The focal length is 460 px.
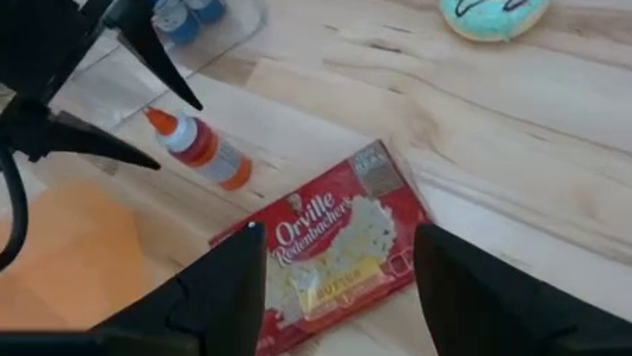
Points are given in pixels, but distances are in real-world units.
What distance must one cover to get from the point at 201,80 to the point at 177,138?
0.156 metres

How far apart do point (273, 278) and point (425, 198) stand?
0.127 metres

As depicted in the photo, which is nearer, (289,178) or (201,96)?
(289,178)

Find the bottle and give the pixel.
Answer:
(208,154)

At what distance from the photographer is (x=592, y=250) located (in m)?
0.301

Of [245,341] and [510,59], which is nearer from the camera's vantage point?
[245,341]

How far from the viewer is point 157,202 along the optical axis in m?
0.423

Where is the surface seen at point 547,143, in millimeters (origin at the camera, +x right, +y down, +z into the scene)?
(165, -25, 331)

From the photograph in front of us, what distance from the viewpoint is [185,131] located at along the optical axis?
31.9 cm

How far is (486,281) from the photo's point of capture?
2.99 inches

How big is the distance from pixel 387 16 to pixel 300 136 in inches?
5.32

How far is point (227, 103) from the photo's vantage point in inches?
17.14

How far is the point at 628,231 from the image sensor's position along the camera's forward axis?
29.8cm

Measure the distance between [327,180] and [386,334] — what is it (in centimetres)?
11.9

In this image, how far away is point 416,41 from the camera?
1.284 feet

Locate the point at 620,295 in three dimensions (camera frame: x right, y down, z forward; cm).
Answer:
(18.6, 7.2, 28.8)

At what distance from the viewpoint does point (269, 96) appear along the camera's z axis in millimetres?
422

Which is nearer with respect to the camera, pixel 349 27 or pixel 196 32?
pixel 349 27
